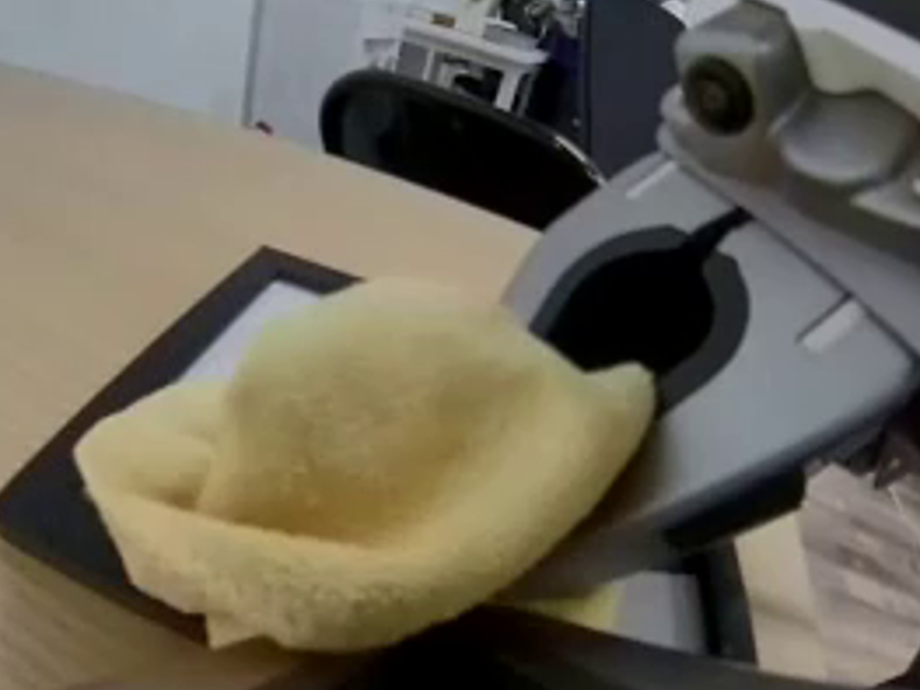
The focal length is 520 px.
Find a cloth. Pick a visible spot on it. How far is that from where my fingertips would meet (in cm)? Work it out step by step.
Where the fingertips would meet: pixel (441, 601), depth ≈ 11.0 cm
Cloth: pixel (351, 460), depth ≈ 8.2 cm
Forward = object depth - fingertip depth = 8.2 - 11.0 = -2.8 cm
Right of the fingertips ≈ -1.6 cm
Down from the fingertips ≈ -3.7 cm
Total distance = √(forward² + right² + down²) = √((-2.8)² + (-1.6)² + (-3.7)²) = 4.9 cm
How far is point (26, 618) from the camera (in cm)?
10.3
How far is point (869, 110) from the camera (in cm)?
7.4
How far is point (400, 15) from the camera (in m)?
1.25
